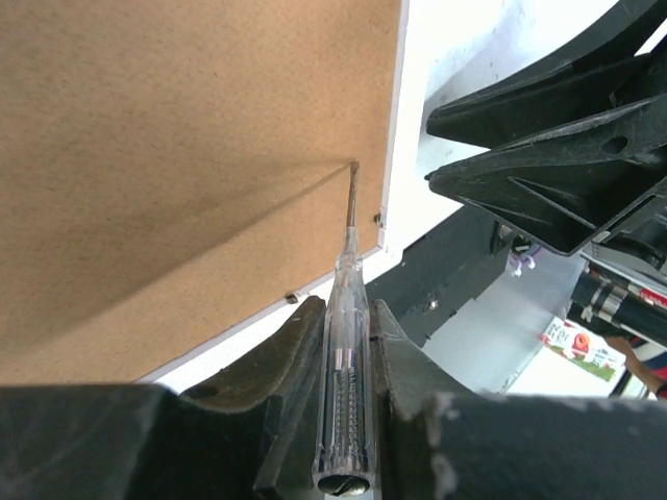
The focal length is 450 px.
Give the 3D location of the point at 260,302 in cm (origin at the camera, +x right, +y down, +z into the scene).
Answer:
(-3.2, 2.3, 20.0)

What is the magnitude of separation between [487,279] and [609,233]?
0.242 m

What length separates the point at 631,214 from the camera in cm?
19.5

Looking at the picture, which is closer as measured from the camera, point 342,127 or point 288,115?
point 288,115

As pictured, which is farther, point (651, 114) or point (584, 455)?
point (651, 114)

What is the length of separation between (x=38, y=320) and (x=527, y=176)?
19.8cm

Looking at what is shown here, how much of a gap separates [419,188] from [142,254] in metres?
0.179

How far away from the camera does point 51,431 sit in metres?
0.033

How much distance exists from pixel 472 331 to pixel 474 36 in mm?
341

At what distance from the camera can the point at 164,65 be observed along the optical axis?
12.7 centimetres

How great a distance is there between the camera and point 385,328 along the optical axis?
110 mm

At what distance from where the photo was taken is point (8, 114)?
0.359ft

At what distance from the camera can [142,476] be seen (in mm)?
33

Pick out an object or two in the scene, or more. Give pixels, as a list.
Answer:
- clear-handled screwdriver (346, 344)

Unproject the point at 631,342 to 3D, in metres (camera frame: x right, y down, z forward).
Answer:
(0.553, 0.171, 0.794)

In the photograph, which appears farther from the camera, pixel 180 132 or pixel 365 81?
pixel 365 81

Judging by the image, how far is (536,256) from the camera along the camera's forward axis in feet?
1.764

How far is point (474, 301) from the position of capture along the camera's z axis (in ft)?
1.495
